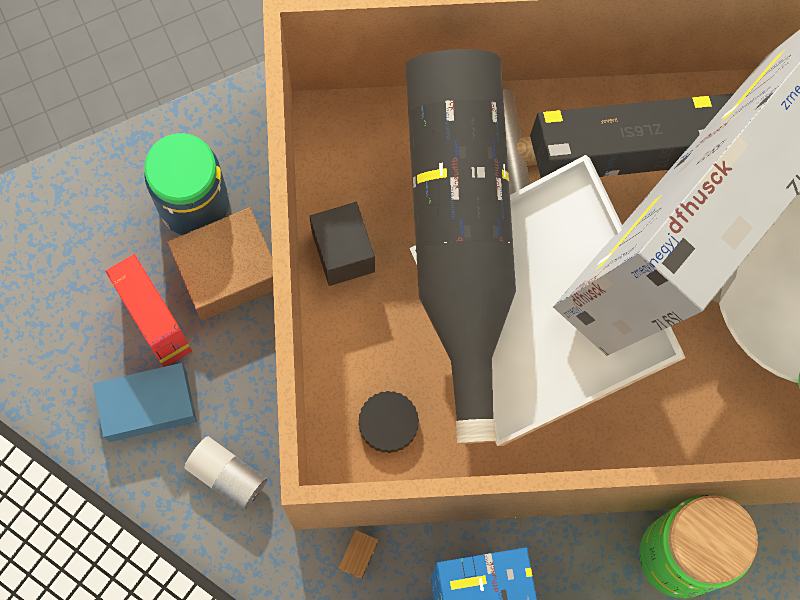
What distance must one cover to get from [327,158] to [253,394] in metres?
0.219

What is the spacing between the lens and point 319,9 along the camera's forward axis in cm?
125.9

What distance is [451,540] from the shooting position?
132.8 centimetres

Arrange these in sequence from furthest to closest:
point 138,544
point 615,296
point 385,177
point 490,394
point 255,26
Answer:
point 255,26
point 385,177
point 138,544
point 490,394
point 615,296

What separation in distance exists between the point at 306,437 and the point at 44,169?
33.3cm

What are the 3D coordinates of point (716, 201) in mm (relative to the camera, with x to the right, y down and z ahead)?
(210, -65, 1062)

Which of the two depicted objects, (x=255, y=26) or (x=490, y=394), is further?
(x=255, y=26)

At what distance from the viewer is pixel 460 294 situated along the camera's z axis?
3.978 feet

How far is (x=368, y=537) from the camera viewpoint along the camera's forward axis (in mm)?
1312

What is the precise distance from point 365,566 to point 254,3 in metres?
1.340

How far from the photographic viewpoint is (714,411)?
53.29 inches

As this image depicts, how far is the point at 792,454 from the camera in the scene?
1.345 meters

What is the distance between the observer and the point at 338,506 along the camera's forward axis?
1.191 meters

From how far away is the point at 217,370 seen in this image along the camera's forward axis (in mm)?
1361

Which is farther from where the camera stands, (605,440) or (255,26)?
(255,26)

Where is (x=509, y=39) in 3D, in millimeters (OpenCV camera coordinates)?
(91, -217, 1336)

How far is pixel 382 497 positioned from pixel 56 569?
309mm
